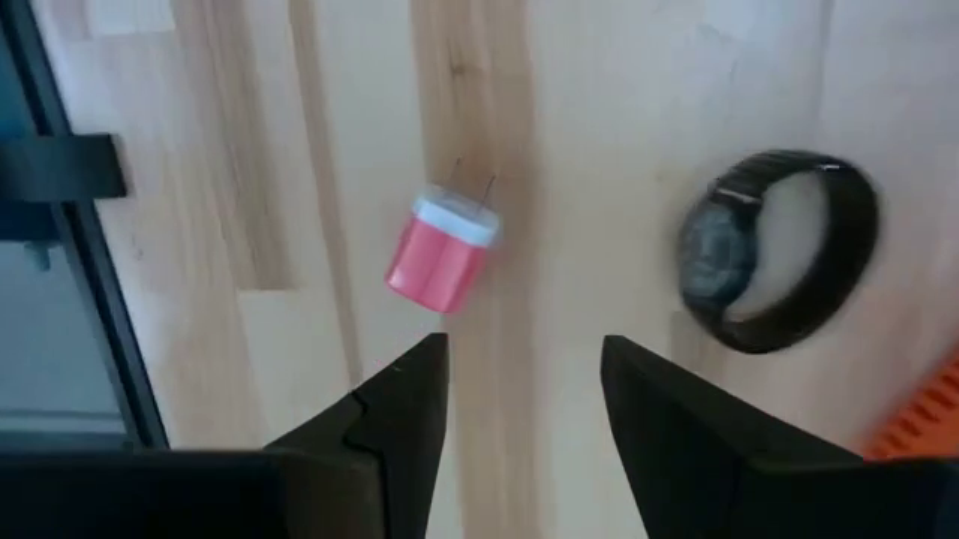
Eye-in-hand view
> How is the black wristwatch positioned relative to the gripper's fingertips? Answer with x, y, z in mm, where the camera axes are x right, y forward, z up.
[97, 65, 26]
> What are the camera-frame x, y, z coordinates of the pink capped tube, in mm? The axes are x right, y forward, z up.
[-12, 159, 7]
